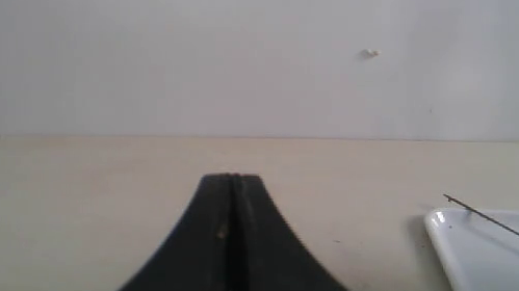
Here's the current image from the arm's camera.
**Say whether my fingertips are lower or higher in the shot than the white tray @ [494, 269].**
Higher

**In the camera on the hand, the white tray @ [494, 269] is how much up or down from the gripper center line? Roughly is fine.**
Down 25 cm

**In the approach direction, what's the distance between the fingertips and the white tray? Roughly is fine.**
Approx. 26 cm

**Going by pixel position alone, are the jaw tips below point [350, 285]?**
No

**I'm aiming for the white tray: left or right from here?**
Right

